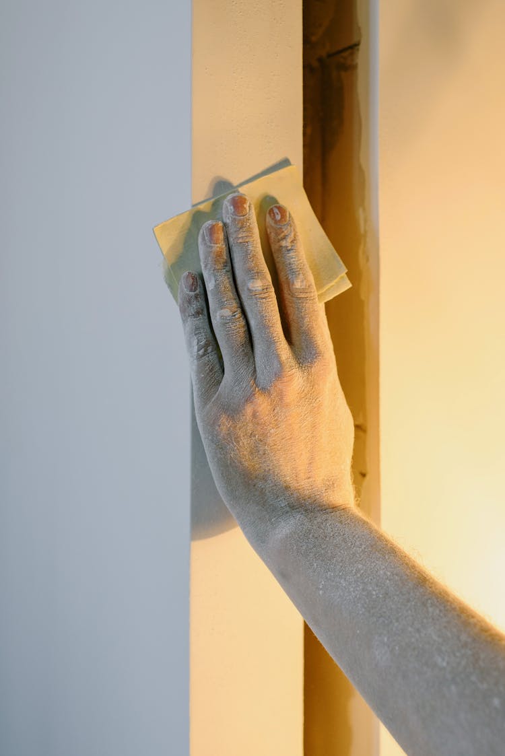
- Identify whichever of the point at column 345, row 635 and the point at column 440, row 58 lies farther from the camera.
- Probably the point at column 440, row 58.
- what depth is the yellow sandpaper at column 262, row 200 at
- Around 53.4 centimeters.
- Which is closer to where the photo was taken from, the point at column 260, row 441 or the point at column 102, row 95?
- It looks like the point at column 260, row 441 is nearer.
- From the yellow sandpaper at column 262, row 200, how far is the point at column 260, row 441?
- approx 13.9 centimeters
